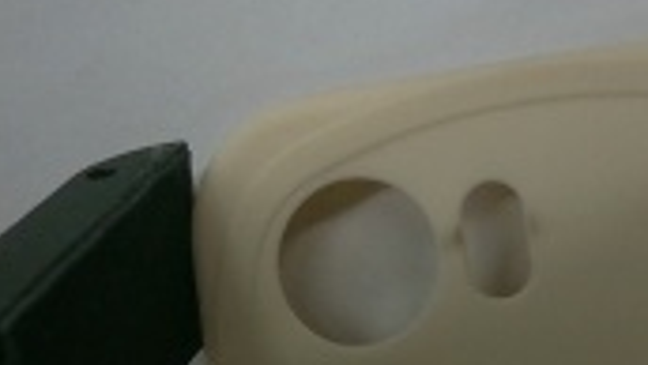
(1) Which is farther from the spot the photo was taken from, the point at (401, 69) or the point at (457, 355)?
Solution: the point at (401, 69)
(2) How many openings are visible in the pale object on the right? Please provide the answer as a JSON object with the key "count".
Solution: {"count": 2}
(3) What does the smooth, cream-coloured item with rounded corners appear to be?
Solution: A phone case
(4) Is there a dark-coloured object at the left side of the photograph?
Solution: Yes, a dark-coloured object is present at the left side.
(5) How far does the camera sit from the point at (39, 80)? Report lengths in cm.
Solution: 11.2 centimeters
